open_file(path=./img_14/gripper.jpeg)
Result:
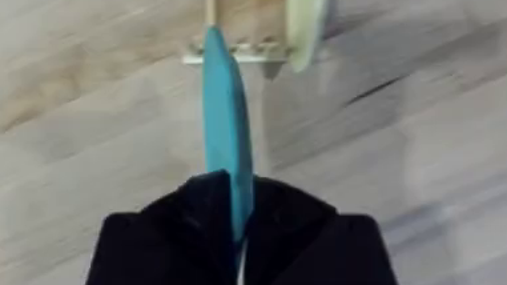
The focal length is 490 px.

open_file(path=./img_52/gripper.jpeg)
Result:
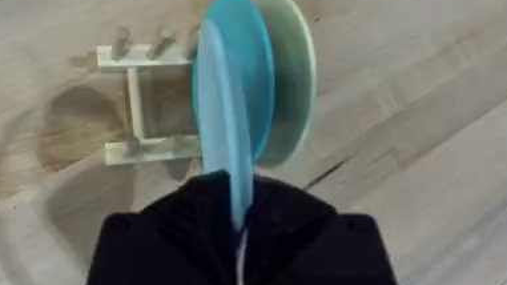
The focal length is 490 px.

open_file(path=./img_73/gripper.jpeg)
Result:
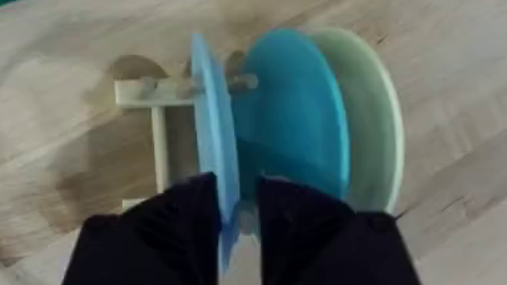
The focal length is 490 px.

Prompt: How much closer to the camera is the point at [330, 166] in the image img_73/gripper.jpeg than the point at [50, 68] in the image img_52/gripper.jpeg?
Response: 12.9 cm

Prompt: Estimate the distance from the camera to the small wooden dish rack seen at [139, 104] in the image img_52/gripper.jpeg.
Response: approx. 34.5 cm

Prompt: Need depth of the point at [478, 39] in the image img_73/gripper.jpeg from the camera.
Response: approx. 36.2 cm

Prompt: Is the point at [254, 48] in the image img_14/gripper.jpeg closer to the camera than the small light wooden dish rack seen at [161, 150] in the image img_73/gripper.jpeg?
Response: no

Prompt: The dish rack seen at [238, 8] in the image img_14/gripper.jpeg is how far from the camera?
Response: approx. 43.5 cm

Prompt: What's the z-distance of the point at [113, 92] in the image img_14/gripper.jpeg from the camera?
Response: approx. 44.4 cm

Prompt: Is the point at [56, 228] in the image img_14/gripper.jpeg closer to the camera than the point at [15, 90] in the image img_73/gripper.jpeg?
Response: no

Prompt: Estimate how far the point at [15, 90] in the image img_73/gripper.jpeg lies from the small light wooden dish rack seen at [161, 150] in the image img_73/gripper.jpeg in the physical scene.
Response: approx. 8.8 cm

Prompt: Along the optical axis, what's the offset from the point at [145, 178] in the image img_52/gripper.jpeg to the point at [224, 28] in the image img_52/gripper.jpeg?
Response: approx. -4.8 cm

